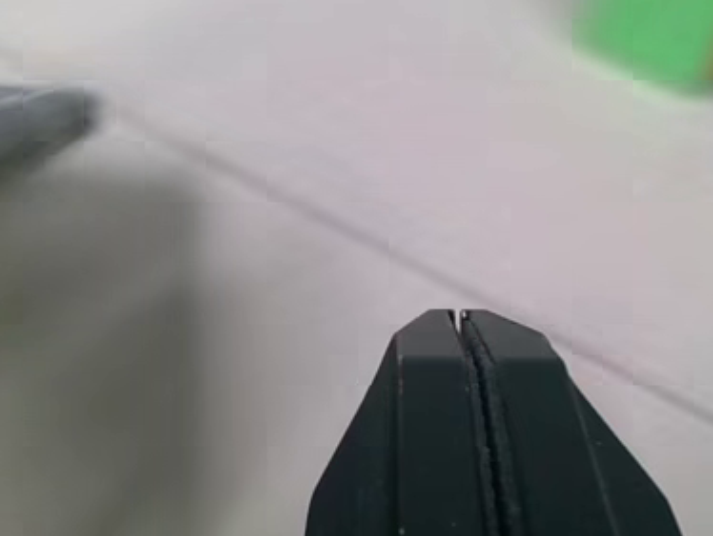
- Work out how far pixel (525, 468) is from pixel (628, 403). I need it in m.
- 0.120 m.
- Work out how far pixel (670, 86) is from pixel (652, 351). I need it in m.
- 0.137 m.
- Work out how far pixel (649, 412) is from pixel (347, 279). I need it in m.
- 0.079 m.
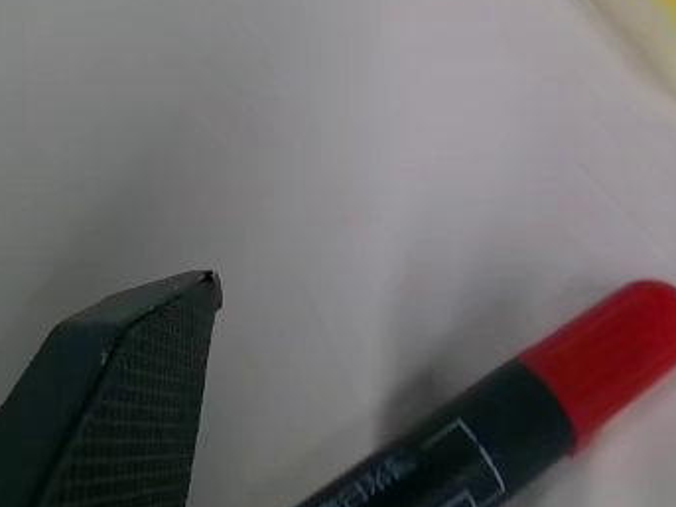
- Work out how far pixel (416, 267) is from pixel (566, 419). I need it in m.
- 0.050 m.
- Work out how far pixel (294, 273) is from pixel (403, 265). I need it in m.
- 0.022 m.
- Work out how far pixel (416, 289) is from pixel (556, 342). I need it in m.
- 0.035 m.
